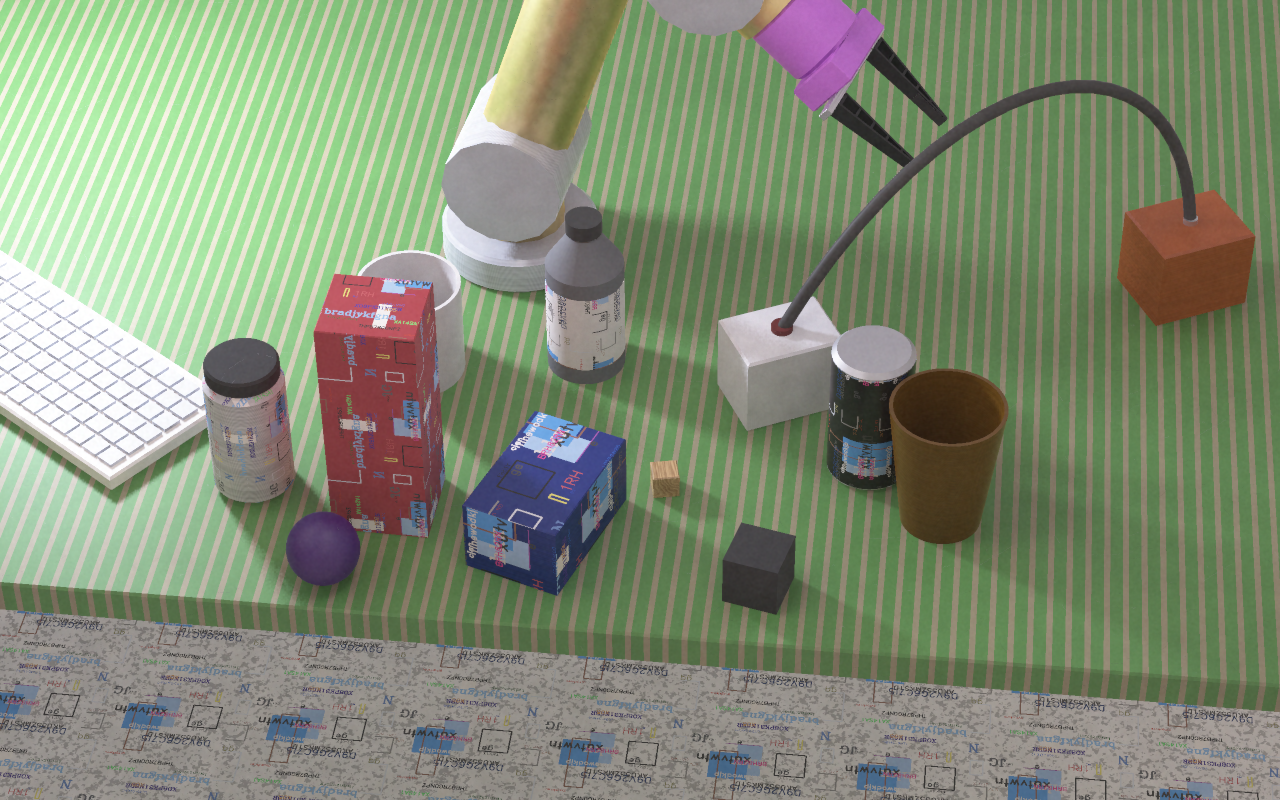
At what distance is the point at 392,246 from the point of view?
2.687 m

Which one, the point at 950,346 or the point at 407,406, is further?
the point at 950,346

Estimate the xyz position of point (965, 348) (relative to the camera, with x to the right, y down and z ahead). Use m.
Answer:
(0.272, -0.043, 2.578)

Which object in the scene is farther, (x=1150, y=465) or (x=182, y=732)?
(x=182, y=732)

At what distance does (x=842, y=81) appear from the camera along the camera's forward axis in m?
2.456

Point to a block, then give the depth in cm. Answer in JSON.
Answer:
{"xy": [665, 479], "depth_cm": 242.8}

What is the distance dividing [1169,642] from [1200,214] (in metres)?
0.442

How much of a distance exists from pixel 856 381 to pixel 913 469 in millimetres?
82

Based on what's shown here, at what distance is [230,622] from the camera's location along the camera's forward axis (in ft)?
7.776

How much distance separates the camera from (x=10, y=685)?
11.728 feet

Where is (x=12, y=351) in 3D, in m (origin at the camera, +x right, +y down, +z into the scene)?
(-0.521, -0.040, 2.560)

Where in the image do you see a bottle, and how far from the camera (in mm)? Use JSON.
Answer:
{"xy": [585, 301], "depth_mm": 2489}

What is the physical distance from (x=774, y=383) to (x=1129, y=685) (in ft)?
1.262

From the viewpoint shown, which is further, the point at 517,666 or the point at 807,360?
the point at 517,666

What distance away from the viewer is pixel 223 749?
11.473 feet

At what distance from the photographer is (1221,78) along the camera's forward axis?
113.07 inches

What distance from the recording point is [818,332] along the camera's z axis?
2.483m

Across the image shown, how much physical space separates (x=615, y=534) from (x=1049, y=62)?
758 mm

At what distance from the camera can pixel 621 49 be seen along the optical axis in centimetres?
291.4
